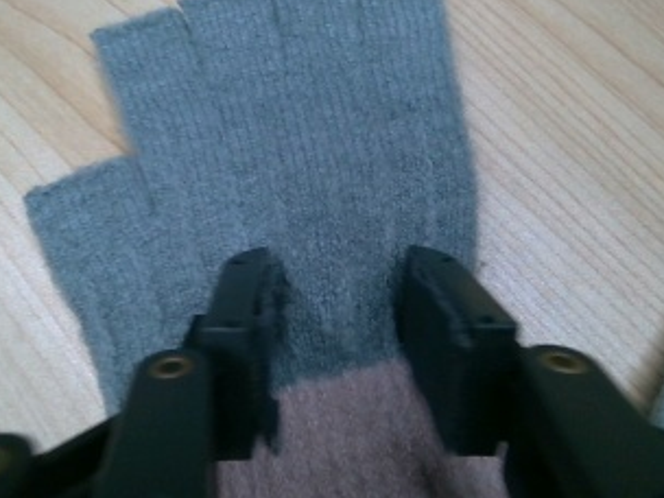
Operator: Distance of the grey fingerless glove at column 293, row 178 from the lens?
Robot: 12.1 centimetres
Operator: Measure how far the grey fingerless glove at column 293, row 178 and the spot at pixel column 365, row 440 are from each other.
Robot: 6.5 centimetres
Operator: camera to the spot at pixel column 494, row 182 distance pls
Robot: 12.6 centimetres
